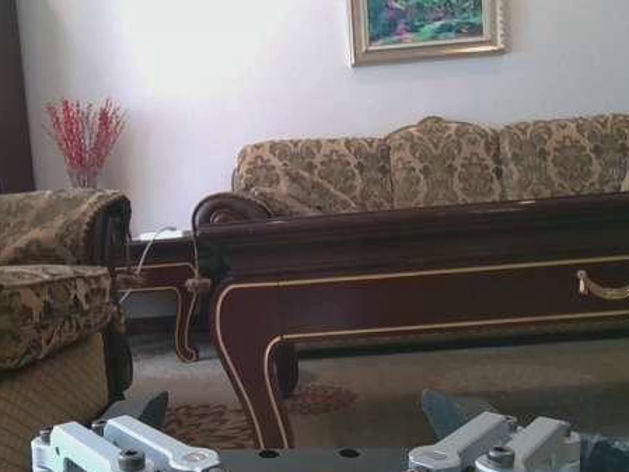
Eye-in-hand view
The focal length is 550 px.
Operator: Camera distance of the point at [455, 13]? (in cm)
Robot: The point at [455, 13] sits about 306.6 cm away.
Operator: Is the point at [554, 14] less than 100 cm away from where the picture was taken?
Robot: No
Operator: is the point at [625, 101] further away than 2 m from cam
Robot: Yes
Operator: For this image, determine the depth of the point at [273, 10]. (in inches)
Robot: The depth is 119.7 in.
